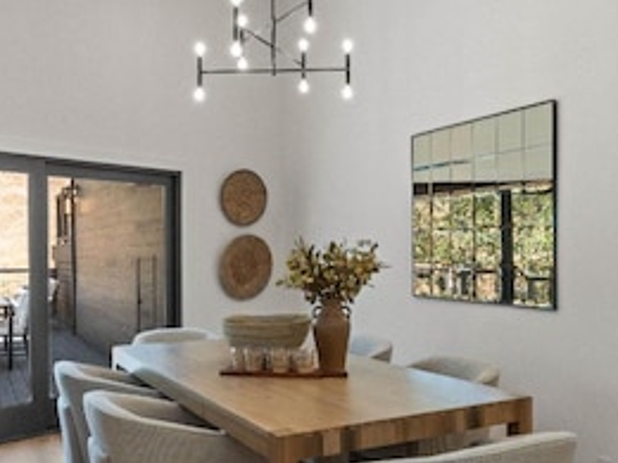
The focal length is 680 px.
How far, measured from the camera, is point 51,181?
16.7ft

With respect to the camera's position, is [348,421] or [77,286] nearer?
[348,421]

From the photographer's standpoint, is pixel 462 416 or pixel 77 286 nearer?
pixel 462 416

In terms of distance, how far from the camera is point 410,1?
15.0ft

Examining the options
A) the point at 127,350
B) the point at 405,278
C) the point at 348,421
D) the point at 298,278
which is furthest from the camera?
the point at 405,278

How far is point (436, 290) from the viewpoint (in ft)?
14.0

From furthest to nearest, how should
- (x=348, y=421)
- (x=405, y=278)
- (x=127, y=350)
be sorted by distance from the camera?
(x=405, y=278) → (x=127, y=350) → (x=348, y=421)

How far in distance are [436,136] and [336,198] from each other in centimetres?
131

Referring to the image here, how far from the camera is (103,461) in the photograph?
7.79ft

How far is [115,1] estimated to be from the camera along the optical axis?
17.7ft

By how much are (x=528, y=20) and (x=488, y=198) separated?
0.96 m

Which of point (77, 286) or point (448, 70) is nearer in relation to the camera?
point (448, 70)

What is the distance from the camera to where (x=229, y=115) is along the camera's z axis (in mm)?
5878

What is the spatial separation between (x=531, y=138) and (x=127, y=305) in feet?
11.4

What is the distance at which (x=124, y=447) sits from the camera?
229cm

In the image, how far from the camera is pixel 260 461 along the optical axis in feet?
7.97

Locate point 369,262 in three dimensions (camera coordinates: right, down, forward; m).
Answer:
(0.27, 0.14, 2.87)

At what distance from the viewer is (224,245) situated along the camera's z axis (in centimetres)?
581

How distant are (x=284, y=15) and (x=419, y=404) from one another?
453 cm

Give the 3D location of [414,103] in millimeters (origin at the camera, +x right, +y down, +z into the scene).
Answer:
(710, -828, 4496)

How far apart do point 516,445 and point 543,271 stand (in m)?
1.82

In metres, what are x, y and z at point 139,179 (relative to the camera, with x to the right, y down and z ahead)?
(-1.31, -0.39, 5.57)

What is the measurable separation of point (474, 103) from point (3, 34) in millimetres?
3180
